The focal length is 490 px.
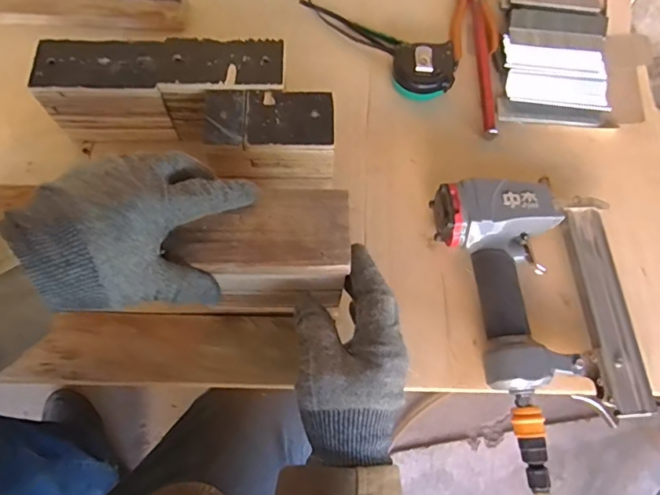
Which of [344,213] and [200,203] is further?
[344,213]

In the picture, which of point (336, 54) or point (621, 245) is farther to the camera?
point (336, 54)

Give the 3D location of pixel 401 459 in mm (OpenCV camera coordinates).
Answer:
(143, 422, 975)

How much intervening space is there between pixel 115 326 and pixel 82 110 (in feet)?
0.711

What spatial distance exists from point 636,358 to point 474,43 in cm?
38.5

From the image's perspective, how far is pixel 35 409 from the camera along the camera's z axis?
0.981m

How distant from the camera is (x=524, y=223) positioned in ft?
1.538

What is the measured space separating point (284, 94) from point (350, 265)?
0.196 metres

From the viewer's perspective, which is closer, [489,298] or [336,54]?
[489,298]

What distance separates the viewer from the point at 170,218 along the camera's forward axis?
1.067 feet

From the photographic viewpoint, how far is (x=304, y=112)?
17.75 inches

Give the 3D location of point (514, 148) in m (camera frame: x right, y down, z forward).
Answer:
(0.203, -0.110, 0.539)

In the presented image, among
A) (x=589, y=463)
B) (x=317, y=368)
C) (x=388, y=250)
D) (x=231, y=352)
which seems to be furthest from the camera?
(x=589, y=463)

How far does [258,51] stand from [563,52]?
1.160 feet

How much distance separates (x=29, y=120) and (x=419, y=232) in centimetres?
43.3

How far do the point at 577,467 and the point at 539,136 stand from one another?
2.456ft

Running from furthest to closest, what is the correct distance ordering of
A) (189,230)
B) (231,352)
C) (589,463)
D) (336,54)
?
(589,463)
(336,54)
(231,352)
(189,230)

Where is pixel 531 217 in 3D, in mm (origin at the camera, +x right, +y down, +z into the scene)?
(191, -29, 463)

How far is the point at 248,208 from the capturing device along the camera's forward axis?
37.3cm

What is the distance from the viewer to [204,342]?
0.443 meters

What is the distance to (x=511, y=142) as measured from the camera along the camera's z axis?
0.542 m

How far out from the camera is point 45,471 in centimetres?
73.7

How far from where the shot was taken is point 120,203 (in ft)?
0.991
